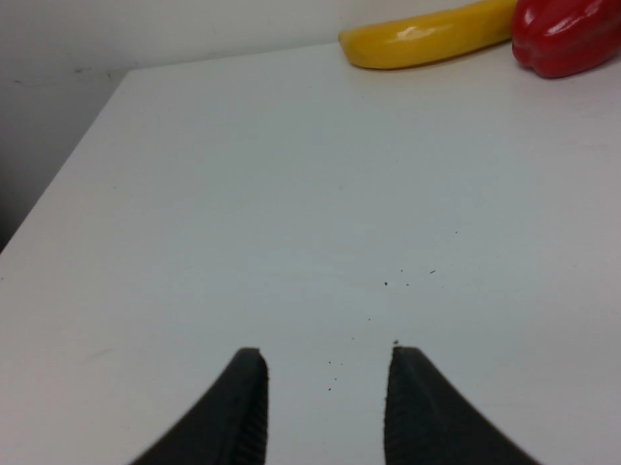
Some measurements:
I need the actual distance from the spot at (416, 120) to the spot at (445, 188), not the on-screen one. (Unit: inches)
approx. 3.2 inches

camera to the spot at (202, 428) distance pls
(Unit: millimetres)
approx. 84 millimetres

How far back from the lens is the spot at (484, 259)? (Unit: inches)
approx. 12.4 inches

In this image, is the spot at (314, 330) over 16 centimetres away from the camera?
yes

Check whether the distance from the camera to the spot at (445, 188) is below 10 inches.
no

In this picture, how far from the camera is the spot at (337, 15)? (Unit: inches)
approx. 20.6 inches

